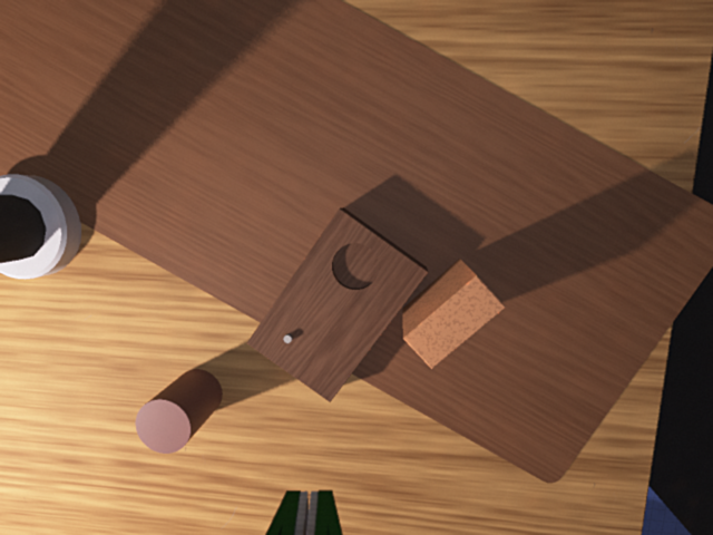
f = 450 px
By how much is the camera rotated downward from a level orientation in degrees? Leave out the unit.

80

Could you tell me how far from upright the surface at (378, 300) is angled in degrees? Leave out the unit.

90

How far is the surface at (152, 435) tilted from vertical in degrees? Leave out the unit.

90

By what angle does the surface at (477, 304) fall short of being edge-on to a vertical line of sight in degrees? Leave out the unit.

90

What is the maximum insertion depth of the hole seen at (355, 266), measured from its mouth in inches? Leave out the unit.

0.3

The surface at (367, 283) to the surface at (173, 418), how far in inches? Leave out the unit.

7.2

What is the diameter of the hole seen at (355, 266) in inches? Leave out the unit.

1.5

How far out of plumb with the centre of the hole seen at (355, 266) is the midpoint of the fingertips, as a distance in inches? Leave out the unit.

1.5

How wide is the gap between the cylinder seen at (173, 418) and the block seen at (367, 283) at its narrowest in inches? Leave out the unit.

2.3

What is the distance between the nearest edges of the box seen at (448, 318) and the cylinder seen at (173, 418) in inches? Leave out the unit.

7.1

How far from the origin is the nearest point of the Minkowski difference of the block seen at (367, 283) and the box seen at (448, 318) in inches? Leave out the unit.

0.2

